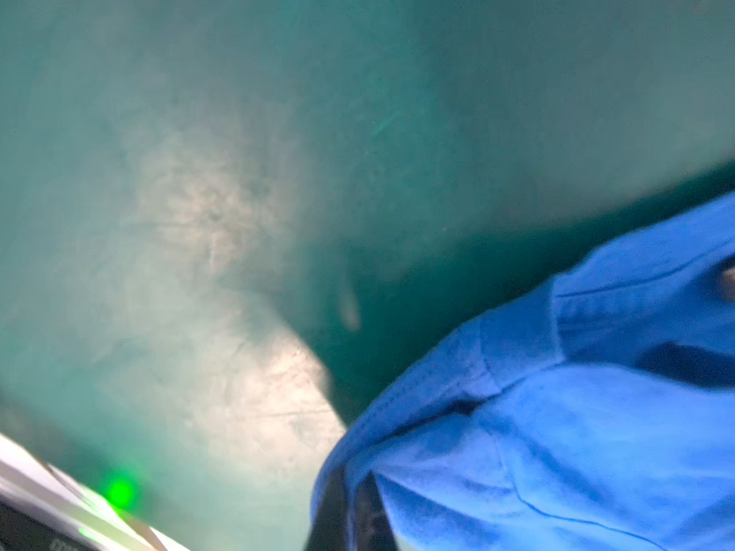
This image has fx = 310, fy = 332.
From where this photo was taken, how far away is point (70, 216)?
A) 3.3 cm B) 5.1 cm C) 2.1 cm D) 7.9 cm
D

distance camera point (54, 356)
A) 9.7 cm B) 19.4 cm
A

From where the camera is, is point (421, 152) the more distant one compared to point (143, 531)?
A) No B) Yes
A

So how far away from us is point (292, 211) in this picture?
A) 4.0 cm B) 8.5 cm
B

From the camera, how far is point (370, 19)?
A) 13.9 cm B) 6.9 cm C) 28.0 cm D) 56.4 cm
B

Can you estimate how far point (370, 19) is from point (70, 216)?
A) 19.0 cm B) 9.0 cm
B

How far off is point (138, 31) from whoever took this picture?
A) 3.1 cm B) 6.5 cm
B

